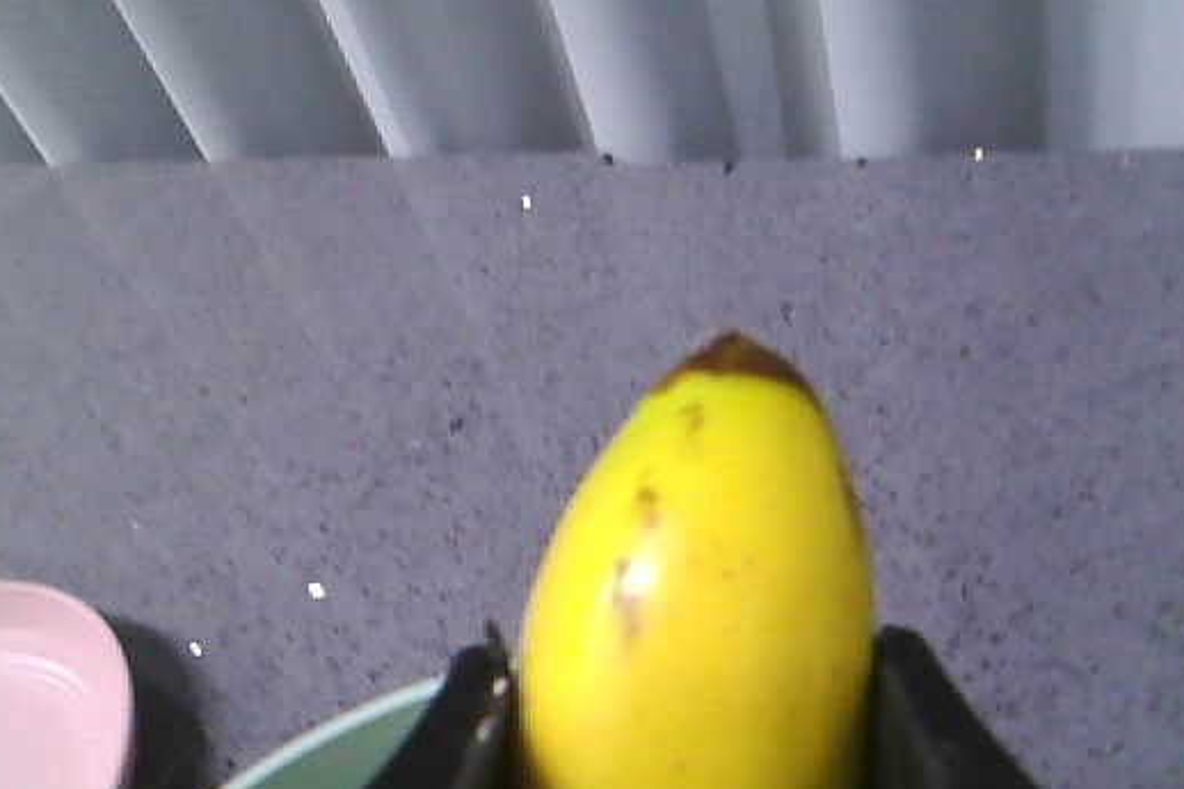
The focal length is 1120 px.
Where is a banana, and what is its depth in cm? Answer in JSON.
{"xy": [689, 758], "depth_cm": 9.6}
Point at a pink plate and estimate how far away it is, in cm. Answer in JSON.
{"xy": [14, 675], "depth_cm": 38.0}
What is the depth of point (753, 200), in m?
0.509
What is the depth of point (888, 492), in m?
0.360
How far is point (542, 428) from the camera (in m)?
0.423
